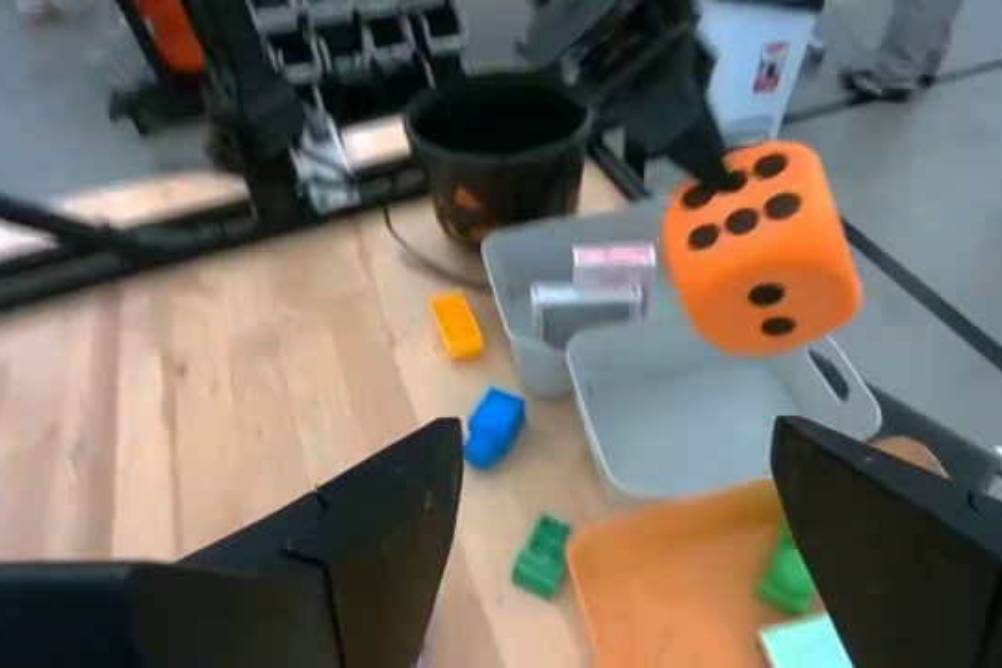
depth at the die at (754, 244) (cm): 28
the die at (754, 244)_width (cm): 8
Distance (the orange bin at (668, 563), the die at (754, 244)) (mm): 244
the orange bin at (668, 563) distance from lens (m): 0.42
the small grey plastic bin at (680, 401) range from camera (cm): 50
